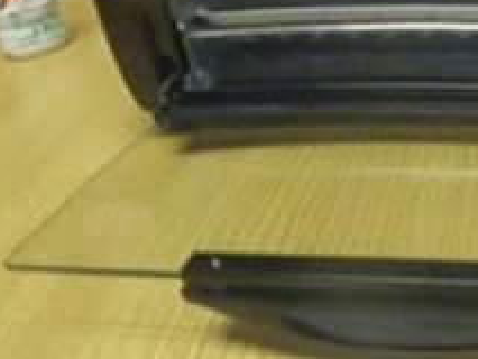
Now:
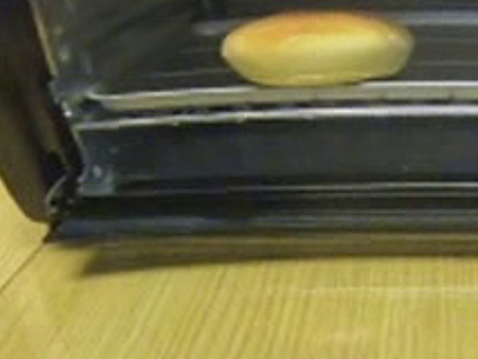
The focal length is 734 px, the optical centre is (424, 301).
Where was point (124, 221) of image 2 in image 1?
[222, 108]
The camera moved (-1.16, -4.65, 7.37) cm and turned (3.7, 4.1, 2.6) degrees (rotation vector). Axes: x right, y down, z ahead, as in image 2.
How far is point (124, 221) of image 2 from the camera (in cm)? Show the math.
In image 1: (222, 108)
Lens distortion: too large to triangulate
Depth by eye ≈ 27.7 cm
